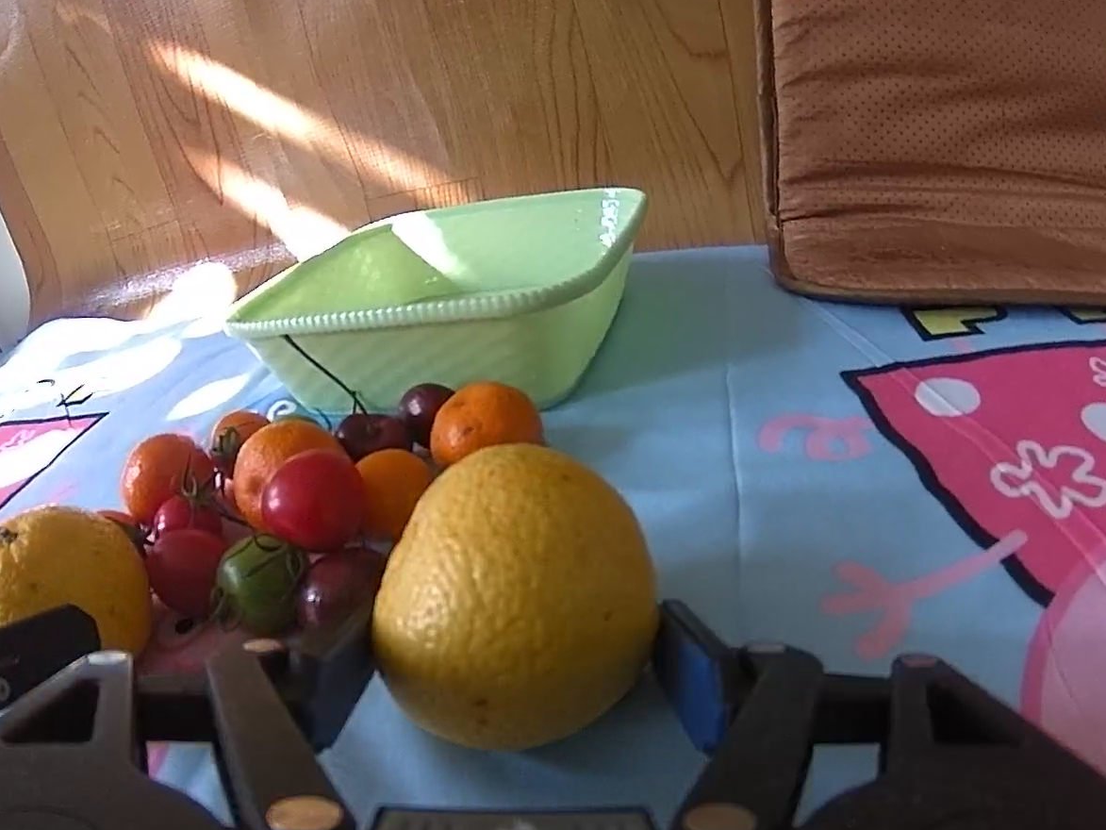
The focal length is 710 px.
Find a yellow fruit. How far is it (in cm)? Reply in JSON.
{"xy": [519, 594], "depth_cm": 11.1}
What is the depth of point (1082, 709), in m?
0.115
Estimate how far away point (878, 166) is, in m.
0.377
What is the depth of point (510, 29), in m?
0.391
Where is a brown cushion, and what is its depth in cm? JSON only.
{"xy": [990, 88], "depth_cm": 32.1}
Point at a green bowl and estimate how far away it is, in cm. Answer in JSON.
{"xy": [377, 330], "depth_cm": 25.8}
